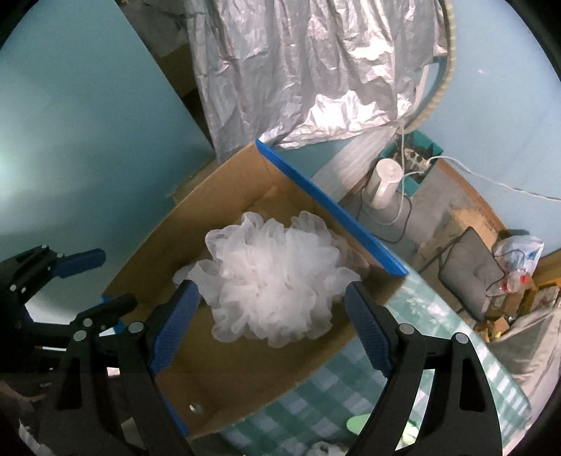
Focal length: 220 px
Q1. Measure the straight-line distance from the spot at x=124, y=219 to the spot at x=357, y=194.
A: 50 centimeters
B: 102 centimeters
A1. B: 102 centimeters

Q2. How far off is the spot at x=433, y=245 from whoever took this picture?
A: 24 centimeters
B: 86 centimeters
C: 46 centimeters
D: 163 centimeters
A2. B: 86 centimeters

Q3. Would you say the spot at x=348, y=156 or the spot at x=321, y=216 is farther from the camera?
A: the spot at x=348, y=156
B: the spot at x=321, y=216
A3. A: the spot at x=348, y=156

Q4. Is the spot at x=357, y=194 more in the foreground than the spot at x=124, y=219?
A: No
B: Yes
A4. A: No

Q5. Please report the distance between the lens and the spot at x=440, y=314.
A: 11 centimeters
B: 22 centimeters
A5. B: 22 centimeters

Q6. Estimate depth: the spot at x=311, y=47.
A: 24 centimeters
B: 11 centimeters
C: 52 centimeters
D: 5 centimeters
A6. A: 24 centimeters

